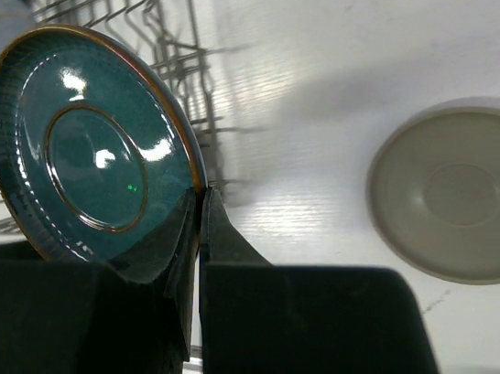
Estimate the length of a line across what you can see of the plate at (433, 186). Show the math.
Real span ~ 13.9 cm
Opposite edges: (434, 112), (434, 274)
Span in pixels = 274 - 112 = 162 px
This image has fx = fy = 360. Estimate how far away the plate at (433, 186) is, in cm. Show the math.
Distance = focal length * real span / span in pixels = 360 * 13.9 / 162 = 30.9 cm
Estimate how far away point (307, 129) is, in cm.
34.9
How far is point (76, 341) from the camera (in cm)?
3.1
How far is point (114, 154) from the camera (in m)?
0.175
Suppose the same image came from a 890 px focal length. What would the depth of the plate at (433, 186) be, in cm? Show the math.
Distance = focal length * real span / span in pixels = 890 * 13.9 / 162 = 76.4 cm
